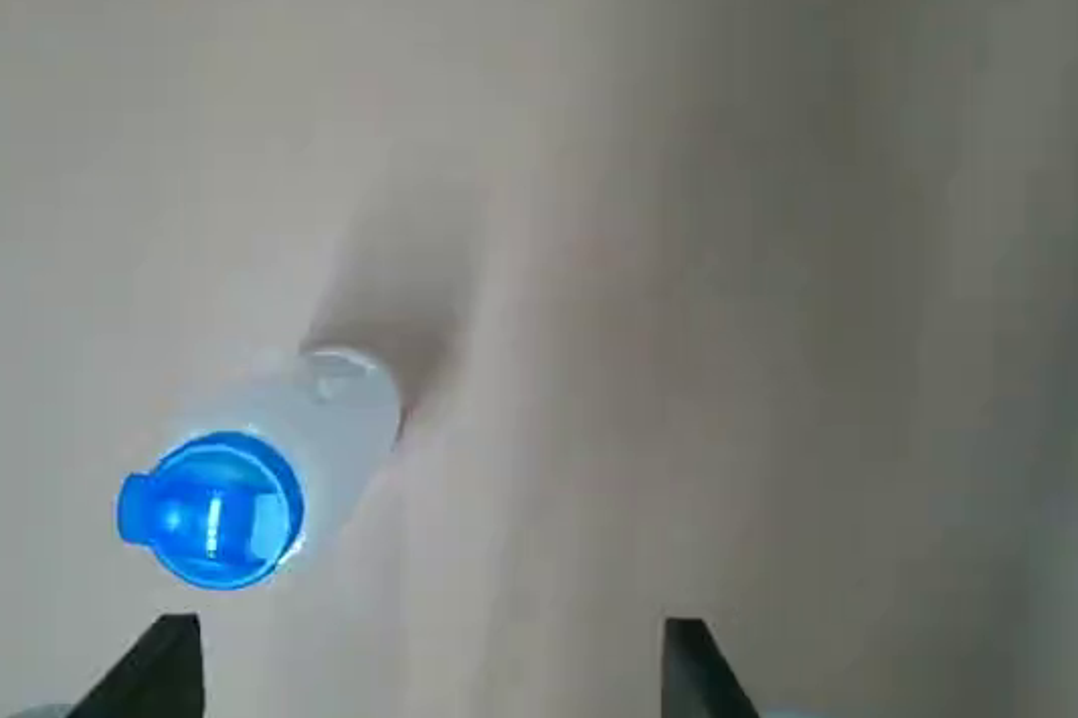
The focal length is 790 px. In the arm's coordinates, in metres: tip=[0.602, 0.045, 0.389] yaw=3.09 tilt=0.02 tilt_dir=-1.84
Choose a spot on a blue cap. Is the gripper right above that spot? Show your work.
Blue cap: at (207, 508)
Spot straight below the gripper: (473, 389)
Gap right in the picture ≈ -0.096 m
Gap up in the picture ≈ -0.014 m
Picture right, in the arm's axes = (cos(yaw), sin(yaw)) = (cos(3.09), sin(3.09)) = (-0.999, 0.052)
Picture up, in the arm's axes = (-sin(yaw), cos(yaw)) = (-0.052, -0.999)
Move = gap right × picture right + gap up × picture up = -0.096 × (-0.999, 0.052) + (-0.014) × (-0.052, -0.999) = (0.097, 0.009) m
Target = tip + move = (0.602, 0.045) + (0.097, 0.009) = (0.699, 0.054) m
Distance to move = √(0.097² + 0.009²) = 0.097 m
Lined up (within 0.02 m)? 0.097 ≥ 0.02, so no
